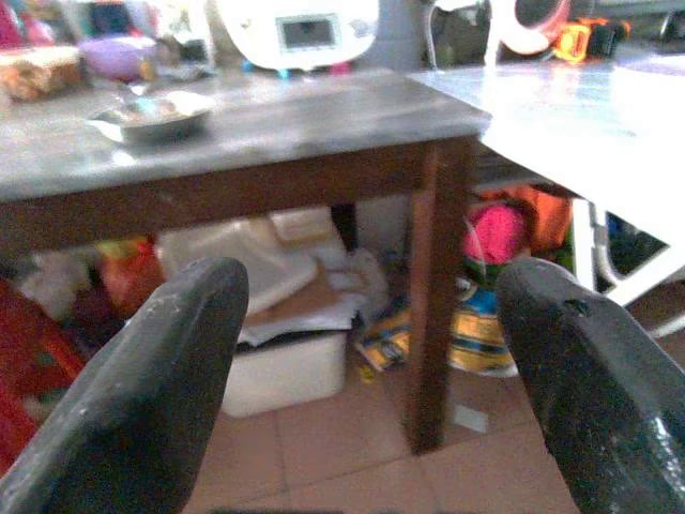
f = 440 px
- depth order the spot at pixel (223, 241) vs the spot at pixel (596, 139) - farther: the spot at pixel (223, 241)
- the spot at pixel (39, 208) depth value: 0.42m
- the spot at pixel (649, 187) depth: 0.33m
- the spot at pixel (94, 89) observed depth: 0.75m
- true distance the spot at pixel (286, 180) to the spot at pixel (39, 208): 0.24m
- depth at the spot at pixel (286, 180): 0.48m
